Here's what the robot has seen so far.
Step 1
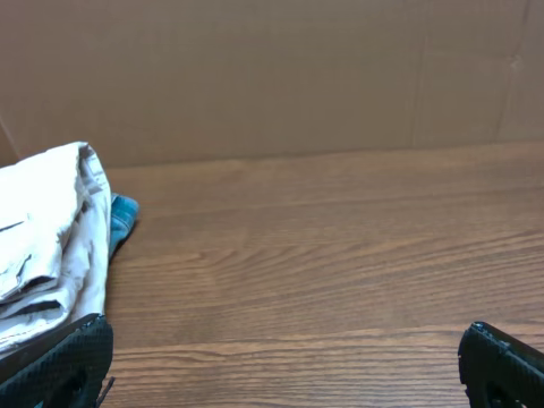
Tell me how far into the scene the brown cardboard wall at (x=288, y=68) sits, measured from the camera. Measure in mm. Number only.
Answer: 553
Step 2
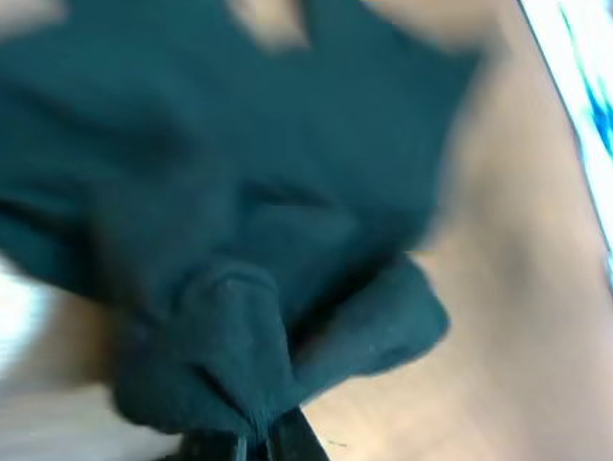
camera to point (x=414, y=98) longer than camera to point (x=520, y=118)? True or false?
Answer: False
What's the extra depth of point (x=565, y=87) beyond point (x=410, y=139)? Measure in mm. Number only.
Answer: 193
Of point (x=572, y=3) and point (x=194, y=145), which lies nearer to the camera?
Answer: point (x=194, y=145)
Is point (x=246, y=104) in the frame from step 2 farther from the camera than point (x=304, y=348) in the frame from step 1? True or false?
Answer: True
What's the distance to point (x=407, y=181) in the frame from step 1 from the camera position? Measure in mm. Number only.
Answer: 509
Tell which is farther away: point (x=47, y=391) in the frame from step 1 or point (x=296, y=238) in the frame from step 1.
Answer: point (x=296, y=238) in the frame from step 1
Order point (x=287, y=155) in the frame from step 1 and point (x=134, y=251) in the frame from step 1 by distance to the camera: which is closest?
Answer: point (x=134, y=251) in the frame from step 1
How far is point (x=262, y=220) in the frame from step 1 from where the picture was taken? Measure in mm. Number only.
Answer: 454
